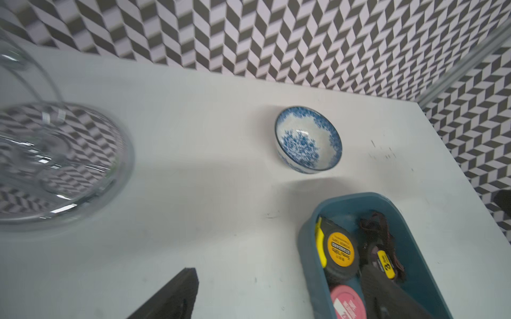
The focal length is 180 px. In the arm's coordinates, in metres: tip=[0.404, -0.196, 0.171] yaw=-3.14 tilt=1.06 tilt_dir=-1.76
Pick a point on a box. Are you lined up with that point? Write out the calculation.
Box: at (310, 248)
Going straight down, the gripper lands at: (226, 279)
Offset right in the image ~ 0.095 m
Offset up in the image ~ 0.031 m
Image right, in the arm's axes = (cos(yaw), sin(yaw)) = (cos(-3.14), sin(-3.14)) = (-1.000, -0.002)
Image up, in the arm's axes = (-sin(yaw), cos(yaw)) = (0.002, -1.000)
Move = offset right * image right + offset up * image up = 0.095 * (-1.000, -0.002) + 0.031 * (0.002, -1.000) = (-0.095, -0.031) m
New position = tip + move = (0.404, -0.196) + (-0.095, -0.031) = (0.309, -0.227) m
Length of the move = sqrt((-0.095)**2 + (-0.031)**2) = 0.100 m
Lined up (within 0.02 m)? 0.100 >= 0.02, so no
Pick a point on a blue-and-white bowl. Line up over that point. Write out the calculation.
Blue-and-white bowl: at (308, 139)
Going straight down, the gripper lands at: (226, 279)
Offset right in the image ~ 0.132 m
Offset up in the image ~ 0.224 m
Image right, in the arm's axes = (cos(yaw), sin(yaw)) = (cos(-3.14), sin(-3.14)) = (-1.000, -0.002)
Image up, in the arm's axes = (-sin(yaw), cos(yaw)) = (0.002, -1.000)
Move = offset right * image right + offset up * image up = 0.132 * (-1.000, -0.002) + 0.224 * (0.002, -1.000) = (-0.132, -0.224) m
New position = tip + move = (0.404, -0.196) + (-0.132, -0.224) = (0.272, -0.420) m
Length of the move = sqrt((-0.132)**2 + (-0.224)**2) = 0.260 m
Lined up before moving (within 0.02 m)? 0.260 >= 0.02, so no
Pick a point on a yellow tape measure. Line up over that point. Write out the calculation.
Yellow tape measure: at (340, 251)
Going straight down, the gripper lands at: (226, 279)
Offset right in the image ~ 0.151 m
Offset up in the image ~ 0.032 m
Image right, in the arm's axes = (cos(yaw), sin(yaw)) = (cos(-3.14), sin(-3.14)) = (-1.000, -0.002)
Image up, in the arm's axes = (-sin(yaw), cos(yaw)) = (0.002, -1.000)
Move = offset right * image right + offset up * image up = 0.151 * (-1.000, -0.002) + 0.032 * (0.002, -1.000) = (-0.151, -0.032) m
New position = tip + move = (0.404, -0.196) + (-0.151, -0.032) = (0.253, -0.228) m
Length of the move = sqrt((-0.151)**2 + (-0.032)**2) = 0.154 m
Lined up before moving (within 0.02 m)? 0.154 >= 0.02, so no
